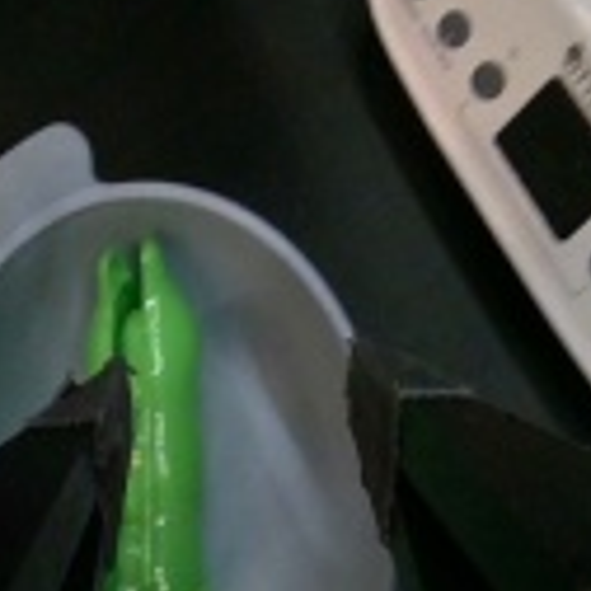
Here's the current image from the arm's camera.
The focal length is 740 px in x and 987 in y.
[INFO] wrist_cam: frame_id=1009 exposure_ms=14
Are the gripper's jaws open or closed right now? Open
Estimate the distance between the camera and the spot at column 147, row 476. Its depth is about 0.184 m.
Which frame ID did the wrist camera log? 1009
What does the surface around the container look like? Dark, nearly black
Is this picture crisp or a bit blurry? A bit blurry
